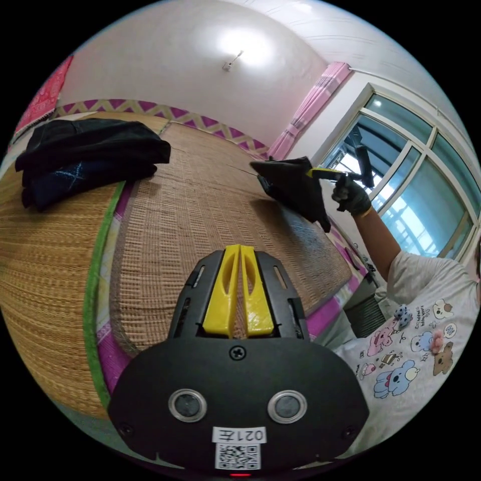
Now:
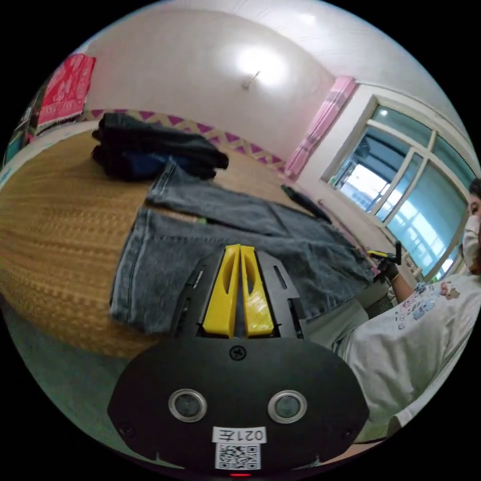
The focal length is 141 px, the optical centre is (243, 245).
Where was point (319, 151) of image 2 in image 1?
[306, 137]
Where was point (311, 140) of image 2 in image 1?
[297, 125]
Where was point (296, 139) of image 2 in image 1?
[281, 124]
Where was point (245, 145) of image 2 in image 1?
[224, 129]
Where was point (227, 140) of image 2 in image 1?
[204, 124]
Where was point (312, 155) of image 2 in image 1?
[298, 140]
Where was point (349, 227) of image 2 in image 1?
[337, 221]
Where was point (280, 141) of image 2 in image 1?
[263, 126]
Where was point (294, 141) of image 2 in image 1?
[279, 125]
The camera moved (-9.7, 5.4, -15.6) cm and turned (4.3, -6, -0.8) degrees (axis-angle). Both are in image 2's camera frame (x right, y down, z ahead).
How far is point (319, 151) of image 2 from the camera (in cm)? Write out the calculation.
Match in image 1: (306, 137)
Lens distortion: too large to triangulate
Depth ≈ 158.9 cm
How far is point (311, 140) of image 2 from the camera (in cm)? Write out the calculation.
Match in image 1: (297, 125)
Lens distortion: too large to triangulate
Depth ≈ 155.9 cm
